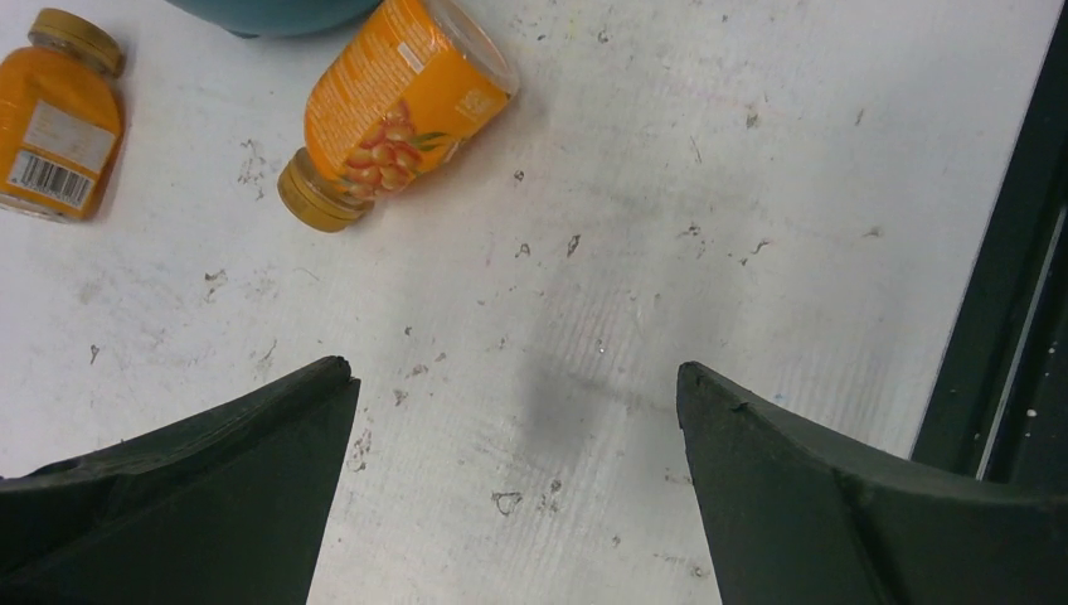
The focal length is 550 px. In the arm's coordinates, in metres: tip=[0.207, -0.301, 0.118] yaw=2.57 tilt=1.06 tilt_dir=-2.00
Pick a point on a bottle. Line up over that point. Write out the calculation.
Bottle: at (421, 81)
Spot straight below the gripper: (579, 380)
Offset right in the picture ≈ -0.048 m
Offset up in the picture ≈ 0.113 m
Picture right, in the arm's axes = (cos(yaw), sin(yaw)) = (cos(2.57), sin(2.57)) = (-0.841, 0.541)
Picture up, in the arm's axes = (-sin(yaw), cos(yaw)) = (-0.541, -0.841)
Move = offset right * picture right + offset up * picture up = -0.048 * (-0.841, 0.541) + 0.113 * (-0.541, -0.841) = (-0.021, -0.121) m
New position = tip + move = (0.207, -0.301) + (-0.021, -0.121) = (0.186, -0.422) m
Distance to move = sqrt((-0.021)^2 + (-0.121)^2) = 0.123 m
Lined up to begin with (within 0.02 m)? 0.123 >= 0.02, so no
